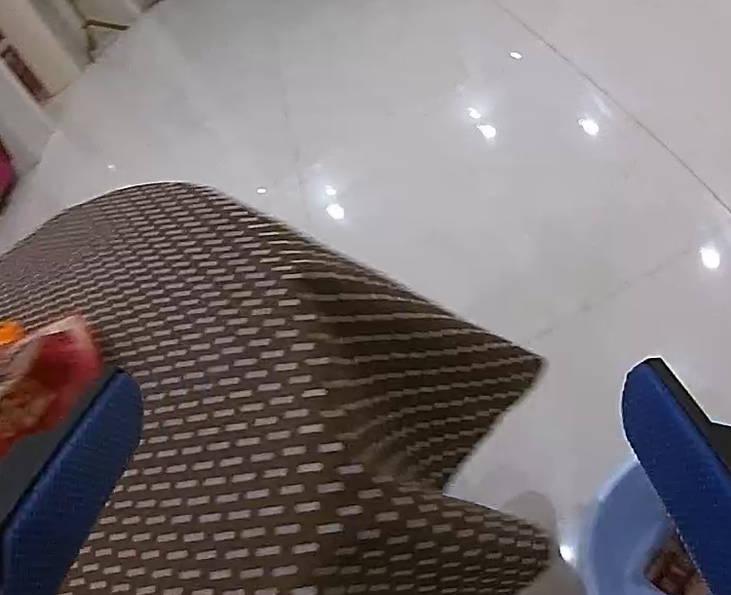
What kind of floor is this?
It's a shiny, light-coloured tile floor that reflects the overhead lights.
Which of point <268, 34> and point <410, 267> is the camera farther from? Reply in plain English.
Of point <268, 34> and point <410, 267>, the one farther from the camera is point <268, 34>.
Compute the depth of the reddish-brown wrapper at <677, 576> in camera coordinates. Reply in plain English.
From the lens, the reddish-brown wrapper at <677, 576> is about 64 cm away.
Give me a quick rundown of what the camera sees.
A brown surface patterned with rows of light dashes fills much of the lower left, with its folded edge over a pale glossy floor. A red and orange packet sits at the left edge, and a light blue container with something reddish-brown in it is at the lower right. Two blue gripper fingers come in from the sides.
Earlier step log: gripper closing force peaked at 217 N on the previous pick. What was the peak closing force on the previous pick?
It peaked at 217 N.
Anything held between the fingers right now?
No, nothing between them
